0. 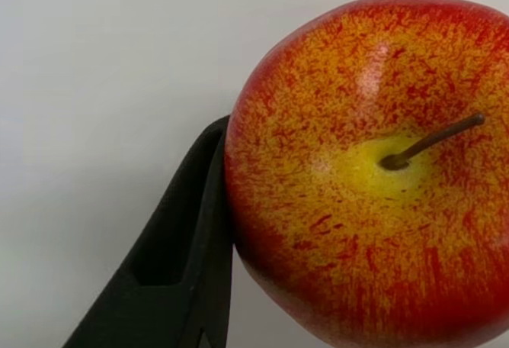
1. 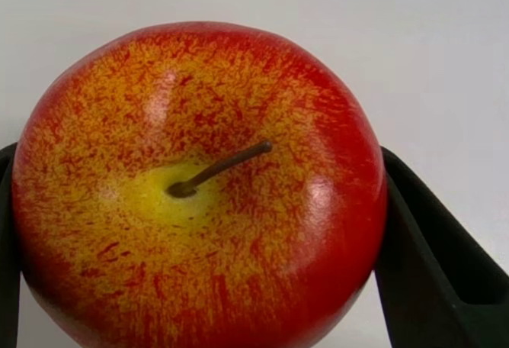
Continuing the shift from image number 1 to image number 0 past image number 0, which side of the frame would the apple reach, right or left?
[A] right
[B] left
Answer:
A
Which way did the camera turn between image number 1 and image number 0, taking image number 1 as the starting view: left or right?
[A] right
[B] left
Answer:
B
